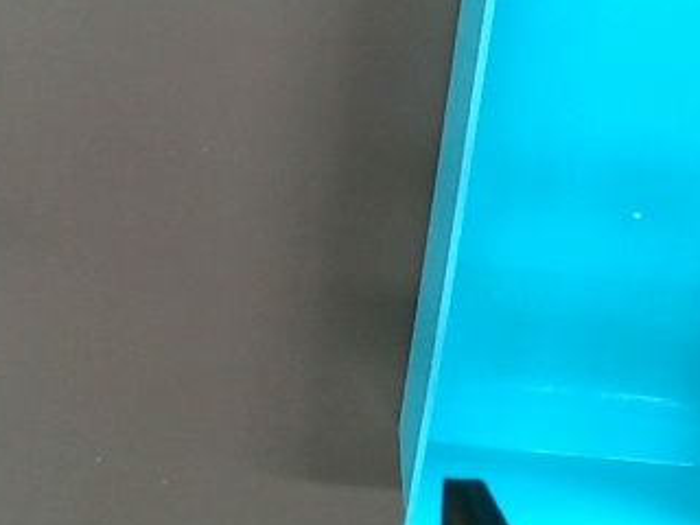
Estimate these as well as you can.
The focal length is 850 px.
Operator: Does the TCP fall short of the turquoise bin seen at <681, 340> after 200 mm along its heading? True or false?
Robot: True
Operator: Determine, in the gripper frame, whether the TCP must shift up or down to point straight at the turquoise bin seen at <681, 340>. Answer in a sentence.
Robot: To aim directly at the turquoise bin seen at <681, 340>, the end effector must shift, in its own frame, down.
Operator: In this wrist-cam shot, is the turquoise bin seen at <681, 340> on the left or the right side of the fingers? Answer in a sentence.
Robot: In the photo, the turquoise bin seen at <681, 340> is found to the right of the gripper.
